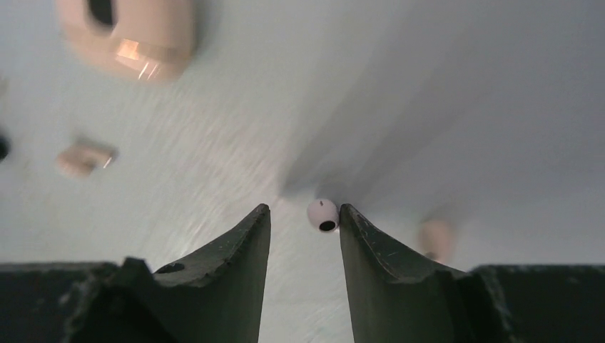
Suppose the beige earbud at 83,157 is rotated so it points at the white earbud at 322,214. Does it then point right or left in the camera's view?
A: right
B: left
A
From this camera angle, which side of the beige earbud at 83,157 should you search to find the white earbud at 322,214: left or right?
A: left
B: right
B
Is the beige case at 131,36's pixel x-coordinate less than half the image width?
A: yes
B: no
A
